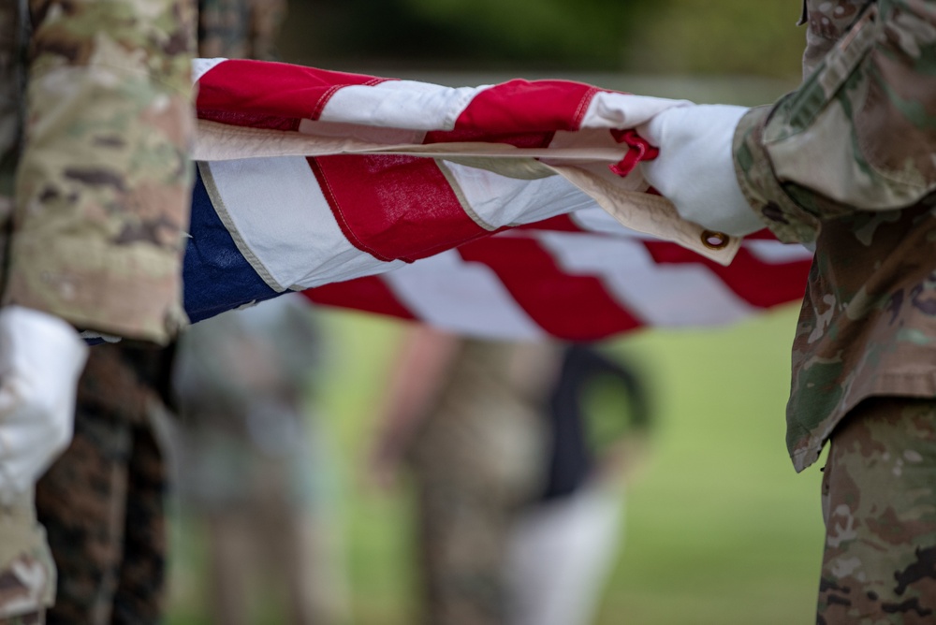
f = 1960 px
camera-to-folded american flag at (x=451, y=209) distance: 1.7 m
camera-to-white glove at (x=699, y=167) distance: 1.6 m
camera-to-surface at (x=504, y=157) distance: 1.7 m
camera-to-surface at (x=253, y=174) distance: 1.7 m
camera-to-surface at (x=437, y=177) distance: 1.7 m
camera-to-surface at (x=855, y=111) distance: 1.5 m
